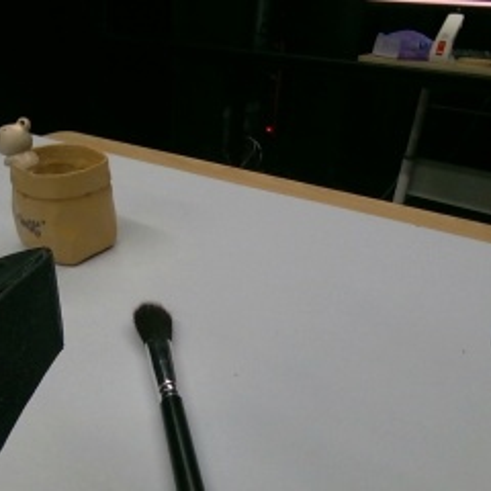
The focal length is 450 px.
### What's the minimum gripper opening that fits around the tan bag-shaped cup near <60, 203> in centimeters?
7.6cm

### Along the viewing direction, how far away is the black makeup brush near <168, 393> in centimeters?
22.5cm

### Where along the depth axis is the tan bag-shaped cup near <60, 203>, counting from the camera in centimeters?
32.5cm

